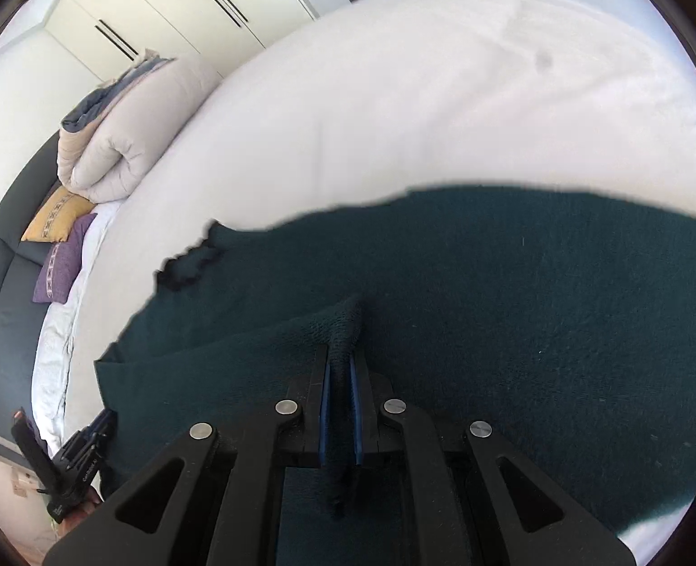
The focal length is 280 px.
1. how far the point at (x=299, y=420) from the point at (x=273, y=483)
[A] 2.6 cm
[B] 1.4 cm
[A] 2.6 cm
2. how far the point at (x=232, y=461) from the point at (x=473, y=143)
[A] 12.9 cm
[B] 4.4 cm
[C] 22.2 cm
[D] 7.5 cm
[C] 22.2 cm
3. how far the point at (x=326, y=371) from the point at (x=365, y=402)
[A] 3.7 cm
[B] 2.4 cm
[B] 2.4 cm
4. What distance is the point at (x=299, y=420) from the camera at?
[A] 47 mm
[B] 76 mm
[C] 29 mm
[B] 76 mm
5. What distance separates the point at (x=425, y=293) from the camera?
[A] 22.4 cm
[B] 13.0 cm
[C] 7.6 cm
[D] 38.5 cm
[B] 13.0 cm
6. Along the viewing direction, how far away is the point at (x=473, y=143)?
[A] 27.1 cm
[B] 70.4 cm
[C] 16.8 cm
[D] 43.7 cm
[C] 16.8 cm
